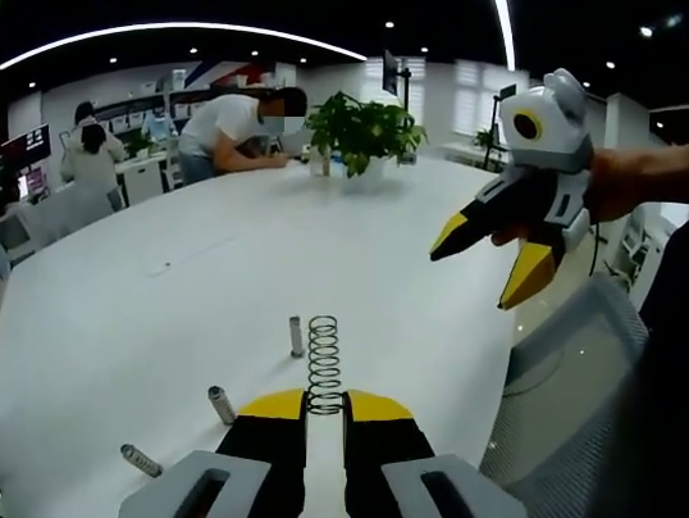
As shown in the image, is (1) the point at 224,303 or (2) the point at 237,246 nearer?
(1) the point at 224,303

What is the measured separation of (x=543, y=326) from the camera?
275mm

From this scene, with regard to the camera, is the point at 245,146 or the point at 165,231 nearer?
the point at 165,231

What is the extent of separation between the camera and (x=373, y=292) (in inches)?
16.16

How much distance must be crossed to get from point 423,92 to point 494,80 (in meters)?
1.619

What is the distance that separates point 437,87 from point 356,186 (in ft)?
17.820

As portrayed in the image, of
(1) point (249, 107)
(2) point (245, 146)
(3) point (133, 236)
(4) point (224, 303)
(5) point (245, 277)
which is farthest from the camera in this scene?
(2) point (245, 146)

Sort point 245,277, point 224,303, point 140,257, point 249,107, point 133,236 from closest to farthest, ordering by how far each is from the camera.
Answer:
point 224,303 → point 245,277 → point 140,257 → point 133,236 → point 249,107

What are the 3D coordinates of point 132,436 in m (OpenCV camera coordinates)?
(-0.215, 0.181, 0.167)

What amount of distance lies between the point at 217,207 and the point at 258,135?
2.028 ft

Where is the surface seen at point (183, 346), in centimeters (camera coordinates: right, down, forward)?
(-20.4, 11.1, 28.8)

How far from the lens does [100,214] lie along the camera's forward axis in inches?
31.89

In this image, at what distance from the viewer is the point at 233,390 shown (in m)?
0.247

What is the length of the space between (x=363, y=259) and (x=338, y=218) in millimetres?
205

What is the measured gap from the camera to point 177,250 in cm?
50.1

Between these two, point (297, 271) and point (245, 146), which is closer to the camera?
point (297, 271)

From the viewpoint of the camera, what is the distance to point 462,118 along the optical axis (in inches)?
181.49

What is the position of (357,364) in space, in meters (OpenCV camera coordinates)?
(0.016, 0.120, 0.292)

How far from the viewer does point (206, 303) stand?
1.201 ft

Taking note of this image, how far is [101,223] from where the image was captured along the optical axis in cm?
65.4

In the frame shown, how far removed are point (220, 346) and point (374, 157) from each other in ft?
2.355

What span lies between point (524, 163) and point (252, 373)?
1.140 ft

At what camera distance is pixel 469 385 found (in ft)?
0.865
